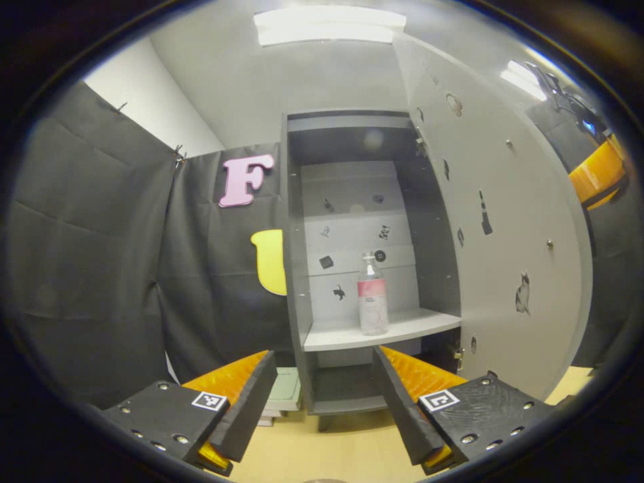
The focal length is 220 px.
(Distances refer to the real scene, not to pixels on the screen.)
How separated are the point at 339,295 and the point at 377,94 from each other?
92.40 inches

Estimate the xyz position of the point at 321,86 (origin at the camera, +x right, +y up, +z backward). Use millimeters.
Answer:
(-8, 1838, -1690)

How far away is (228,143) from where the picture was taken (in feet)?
8.337

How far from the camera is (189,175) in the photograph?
3.486ft

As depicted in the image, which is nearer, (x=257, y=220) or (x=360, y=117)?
(x=360, y=117)

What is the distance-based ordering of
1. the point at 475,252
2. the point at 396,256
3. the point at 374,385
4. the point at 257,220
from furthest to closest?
the point at 257,220 > the point at 396,256 > the point at 374,385 > the point at 475,252

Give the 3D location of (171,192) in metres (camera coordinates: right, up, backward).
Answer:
(-0.889, 0.333, -1.010)

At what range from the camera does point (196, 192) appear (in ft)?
3.374

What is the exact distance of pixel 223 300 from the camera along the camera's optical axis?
0.873 m

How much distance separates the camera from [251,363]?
117 mm

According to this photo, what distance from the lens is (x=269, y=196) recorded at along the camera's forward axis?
1.031m

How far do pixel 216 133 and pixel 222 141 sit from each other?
20.6 centimetres

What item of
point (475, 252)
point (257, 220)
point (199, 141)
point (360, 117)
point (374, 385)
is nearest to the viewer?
point (475, 252)

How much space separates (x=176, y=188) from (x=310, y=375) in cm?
125.8

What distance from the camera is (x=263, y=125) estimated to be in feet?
7.459

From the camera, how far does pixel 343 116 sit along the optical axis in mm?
535

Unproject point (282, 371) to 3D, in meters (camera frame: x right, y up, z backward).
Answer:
(-0.144, -0.534, -0.638)

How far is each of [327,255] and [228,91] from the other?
2291 mm

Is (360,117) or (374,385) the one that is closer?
(374,385)

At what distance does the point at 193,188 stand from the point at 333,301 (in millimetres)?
1017

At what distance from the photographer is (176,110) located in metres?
1.343

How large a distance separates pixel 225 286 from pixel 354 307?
1.933 feet

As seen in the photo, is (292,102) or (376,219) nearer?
(376,219)
